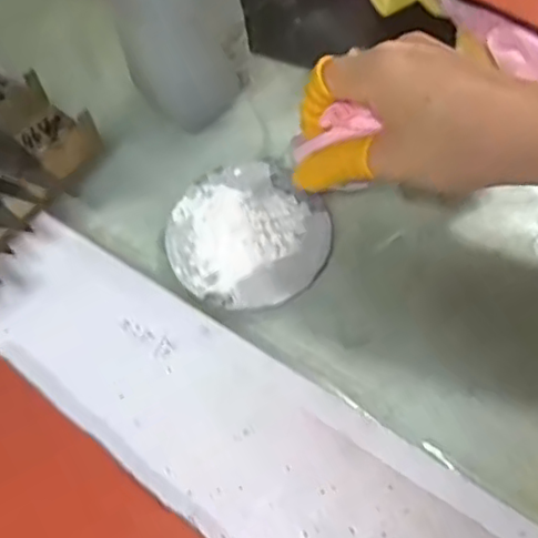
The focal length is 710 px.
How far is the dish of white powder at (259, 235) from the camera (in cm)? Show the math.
Opposite edges: (164, 235), (333, 235)
Actual span ≈ 8.9 cm
Span in the image = 333 − 164 = 169 px
Distance = focal length × actual span / span in the image = 710 × 8.9 / 169 = 37.4 cm
